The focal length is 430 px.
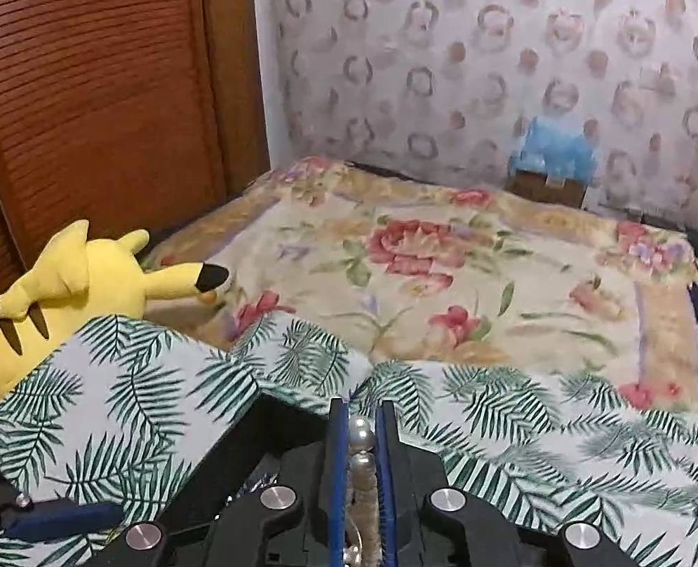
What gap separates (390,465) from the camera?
0.090 m

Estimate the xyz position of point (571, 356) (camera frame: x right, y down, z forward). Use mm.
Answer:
(416, 132, 725)

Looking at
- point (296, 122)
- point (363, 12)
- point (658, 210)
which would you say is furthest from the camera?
point (296, 122)

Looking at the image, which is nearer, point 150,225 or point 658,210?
point 150,225

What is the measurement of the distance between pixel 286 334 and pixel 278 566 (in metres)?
0.714

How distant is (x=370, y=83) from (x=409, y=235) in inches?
45.48

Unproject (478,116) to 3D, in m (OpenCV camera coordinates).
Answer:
(0.576, -0.761, 1.794)

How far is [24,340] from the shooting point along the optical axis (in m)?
0.566

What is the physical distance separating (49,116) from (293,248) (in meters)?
0.701

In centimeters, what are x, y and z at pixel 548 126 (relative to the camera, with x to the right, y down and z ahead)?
(86.7, -70.3, 167.1)

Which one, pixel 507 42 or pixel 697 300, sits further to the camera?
pixel 507 42

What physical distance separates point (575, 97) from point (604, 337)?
4.215 ft

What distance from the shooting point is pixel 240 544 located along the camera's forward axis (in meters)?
0.063

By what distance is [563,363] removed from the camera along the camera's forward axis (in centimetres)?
71.3

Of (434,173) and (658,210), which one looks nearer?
(658,210)

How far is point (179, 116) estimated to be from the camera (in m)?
1.128

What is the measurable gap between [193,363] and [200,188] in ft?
3.405

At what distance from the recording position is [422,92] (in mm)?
1839

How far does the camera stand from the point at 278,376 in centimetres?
67.3

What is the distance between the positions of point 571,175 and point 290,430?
1.751m

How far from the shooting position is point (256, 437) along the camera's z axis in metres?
0.273

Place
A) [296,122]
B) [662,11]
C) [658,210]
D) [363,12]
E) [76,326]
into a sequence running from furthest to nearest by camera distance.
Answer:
[296,122]
[363,12]
[658,210]
[662,11]
[76,326]

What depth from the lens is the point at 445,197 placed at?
4.233 ft
